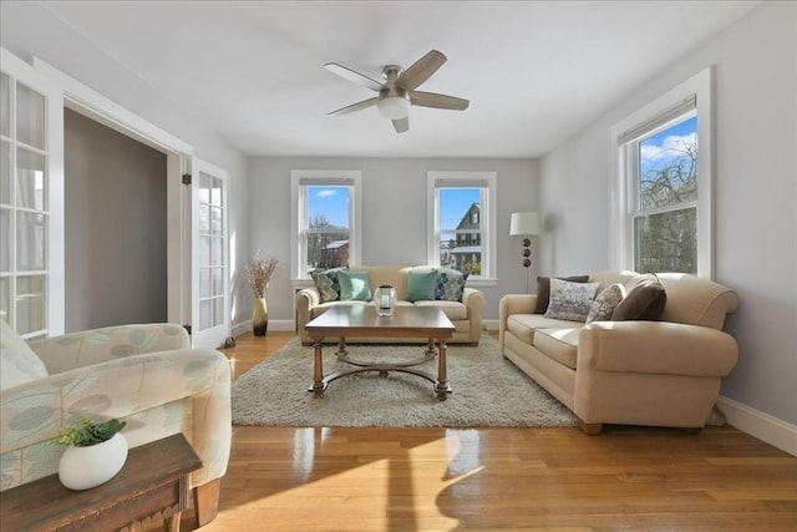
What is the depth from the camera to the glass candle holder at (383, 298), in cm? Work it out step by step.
Edge pixels: (385, 285), (385, 316)
Physical span parallel to the image plane ≈ 25.2 cm
Span in the image = 316 - 285 = 31 px
Focal length ≈ 350 px
Distance from the camera = focal length × physical span / span in the image = 350 × 25.2 / 31 = 284.5 cm
